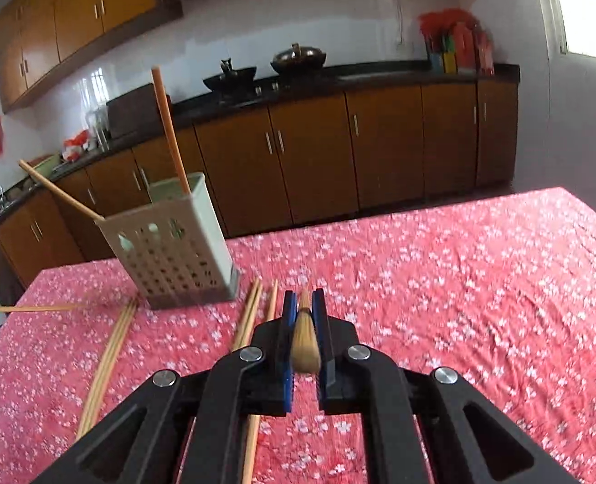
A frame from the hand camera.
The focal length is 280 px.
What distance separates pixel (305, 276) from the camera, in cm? The estimated depth of pixel (305, 276) from the camera is 35.1 centimeters.
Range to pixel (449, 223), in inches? The distance between the lens and pixel (449, 223) is 15.1 inches.
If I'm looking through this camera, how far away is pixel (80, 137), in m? Relative to the camera, pixel (80, 137) sits at a depth of 1.603 meters.
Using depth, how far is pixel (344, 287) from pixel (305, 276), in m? The 3D distance between pixel (344, 287) and pixel (305, 276) comes to 0.055 meters.
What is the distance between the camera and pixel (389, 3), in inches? Looking through the camera, pixel (389, 3) is about 53.2 inches away.
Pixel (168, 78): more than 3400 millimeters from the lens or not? no
